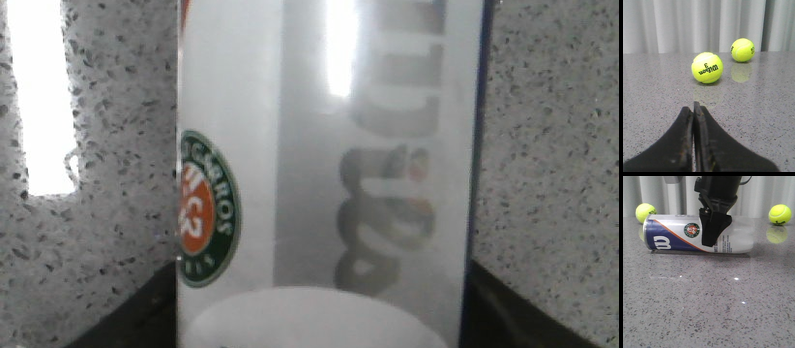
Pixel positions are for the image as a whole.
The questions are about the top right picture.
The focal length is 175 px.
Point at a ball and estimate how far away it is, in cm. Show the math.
Pixel: (707, 67)
Edge pixels: (691, 68), (723, 68)
Size in pixels = 723 - 691 = 32 px
True size ≈ 7.0 cm
Distance = focal length * true size / size in pixels = 175 * 7.0 / 32 = 38.3 cm
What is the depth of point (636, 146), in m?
0.231
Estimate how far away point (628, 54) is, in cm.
72.6
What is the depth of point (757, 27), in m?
0.616
